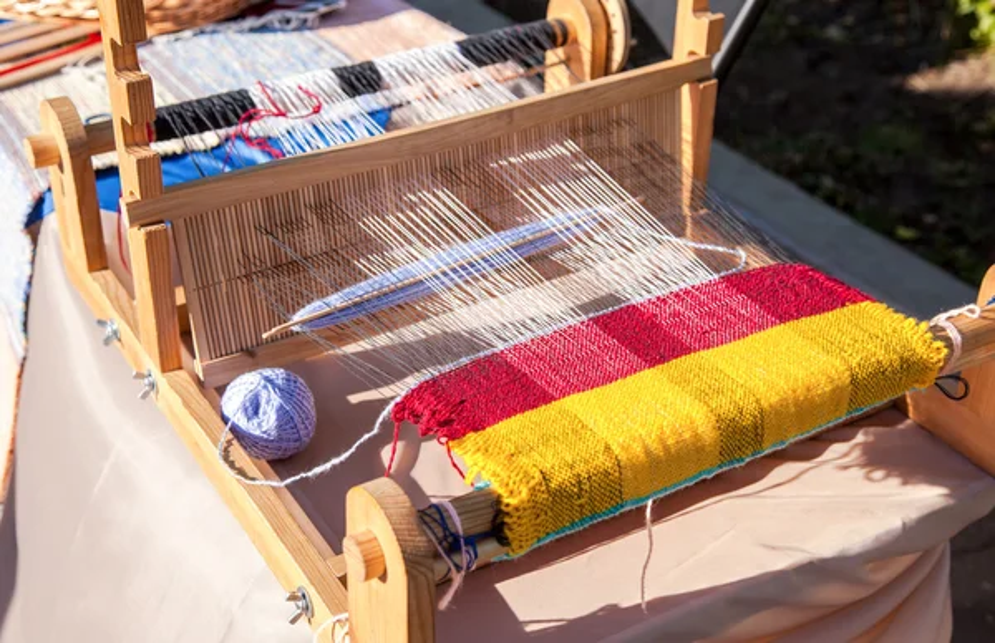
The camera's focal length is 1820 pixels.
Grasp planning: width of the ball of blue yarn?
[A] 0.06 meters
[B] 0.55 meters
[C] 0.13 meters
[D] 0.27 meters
[A]

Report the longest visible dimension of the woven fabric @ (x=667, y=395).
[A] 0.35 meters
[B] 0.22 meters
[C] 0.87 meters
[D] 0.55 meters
[A]

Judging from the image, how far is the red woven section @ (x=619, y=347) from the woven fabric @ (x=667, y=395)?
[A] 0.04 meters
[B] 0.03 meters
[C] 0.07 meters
[C]

